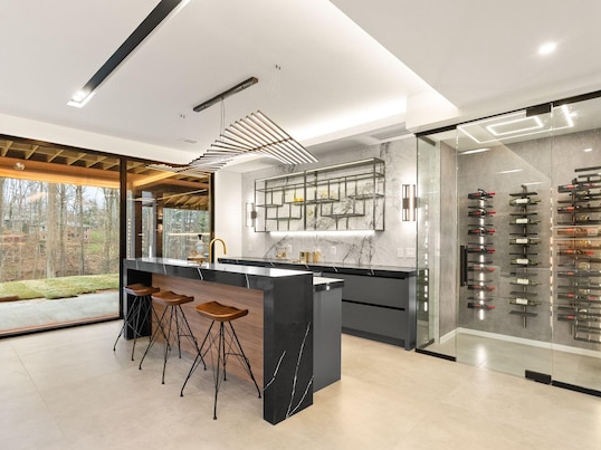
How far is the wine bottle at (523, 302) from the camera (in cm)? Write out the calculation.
Edge pixels: (509, 300), (537, 303)
Physical span ≈ 30.1 cm
Span in pixels = √((537 − 509)² + (303 − 300)²) = 28 px
Focal length ≈ 340 px
Depth = focal length × physical span / span in pixels = 340 × 30.1 / 28 = 365.5 cm
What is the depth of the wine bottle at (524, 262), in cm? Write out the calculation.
Edge pixels: (509, 262), (539, 263)
Physical span ≈ 31.8 cm
Span in pixels = √((539 − 509)² + (263 − 262)²) = 30 px
Depth = focal length × physical span / span in pixels = 340 × 31.8 / 30 = 360.4 cm
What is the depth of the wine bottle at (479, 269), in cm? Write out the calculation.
Edge pixels: (467, 268), (495, 269)
Physical span ≈ 32.0 cm
Span in pixels = √((495 − 467)² + (269 − 268)²) = 28 px
Depth = focal length × physical span / span in pixels = 340 × 32.0 / 28 = 388.6 cm
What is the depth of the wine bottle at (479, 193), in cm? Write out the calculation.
Edge pixels: (467, 194), (495, 193)
Physical span ≈ 31.9 cm
Span in pixels = √((495 − 467)² + (194 − 193)²) = 28 px
Depth = focal length × physical span / span in pixels = 340 × 31.9 / 28 = 387.4 cm
